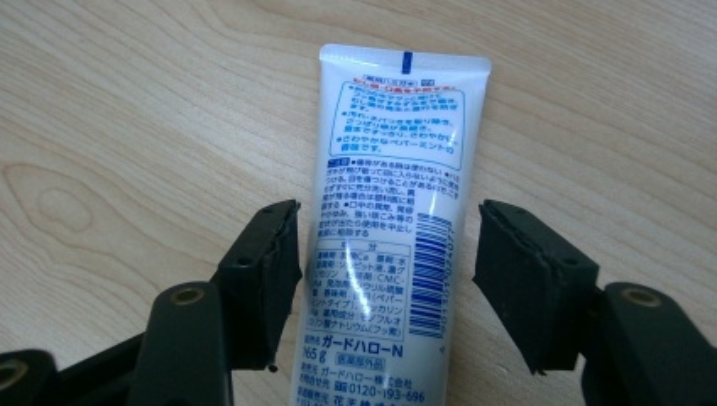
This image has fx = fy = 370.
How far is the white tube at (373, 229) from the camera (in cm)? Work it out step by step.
Actual size ≈ 4.1 cm
Edges: (312, 224), (457, 237)
Apparent size = sqrt((457 - 312)^2 + (237 - 224)^2) = 146 px
Distance = focal length * actual size / apparent size = 370 * 4.1 / 146 = 10.4 cm
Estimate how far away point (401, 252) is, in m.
0.097
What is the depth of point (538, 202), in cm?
12.7
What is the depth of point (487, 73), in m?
0.131
